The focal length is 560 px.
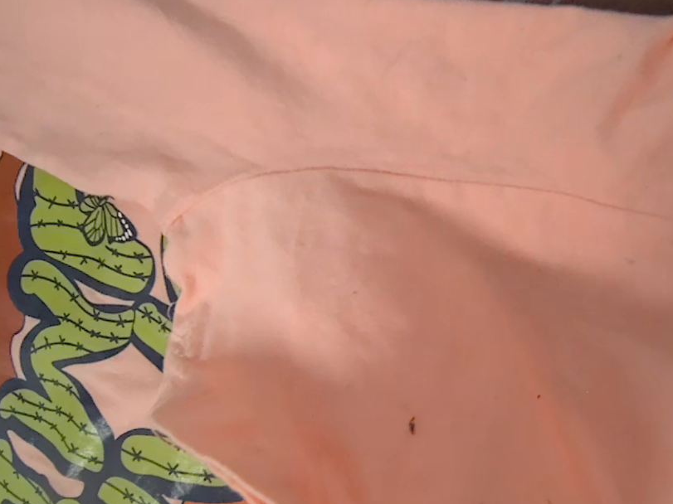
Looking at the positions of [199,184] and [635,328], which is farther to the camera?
[199,184]

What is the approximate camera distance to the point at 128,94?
0.815 ft

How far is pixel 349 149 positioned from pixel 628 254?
9.8cm

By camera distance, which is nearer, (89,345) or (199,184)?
(199,184)

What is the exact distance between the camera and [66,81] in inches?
10.47

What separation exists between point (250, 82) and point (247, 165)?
2.8 centimetres

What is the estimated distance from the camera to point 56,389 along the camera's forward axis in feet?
0.89

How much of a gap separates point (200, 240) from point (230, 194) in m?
0.02

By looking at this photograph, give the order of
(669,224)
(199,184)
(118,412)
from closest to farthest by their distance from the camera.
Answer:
(669,224) → (199,184) → (118,412)

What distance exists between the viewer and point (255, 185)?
21.6 centimetres

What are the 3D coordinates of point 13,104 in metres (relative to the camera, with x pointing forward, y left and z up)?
(0.284, 0.139, 0.059)

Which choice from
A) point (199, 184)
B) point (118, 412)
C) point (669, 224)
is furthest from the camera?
point (118, 412)

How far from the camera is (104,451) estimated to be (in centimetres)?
25.3

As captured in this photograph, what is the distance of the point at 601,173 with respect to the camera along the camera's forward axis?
156mm

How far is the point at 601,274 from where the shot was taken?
155 millimetres

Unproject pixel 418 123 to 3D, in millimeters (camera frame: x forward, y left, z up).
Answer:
(189, -28, 39)

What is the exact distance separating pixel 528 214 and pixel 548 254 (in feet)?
0.04

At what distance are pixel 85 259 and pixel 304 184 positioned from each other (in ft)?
0.37

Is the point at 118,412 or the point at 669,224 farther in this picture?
the point at 118,412

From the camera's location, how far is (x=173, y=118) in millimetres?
238

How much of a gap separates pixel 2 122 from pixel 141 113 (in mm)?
84

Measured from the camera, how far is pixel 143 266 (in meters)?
0.25

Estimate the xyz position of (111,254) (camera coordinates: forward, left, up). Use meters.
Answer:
(0.255, 0.091, -0.003)
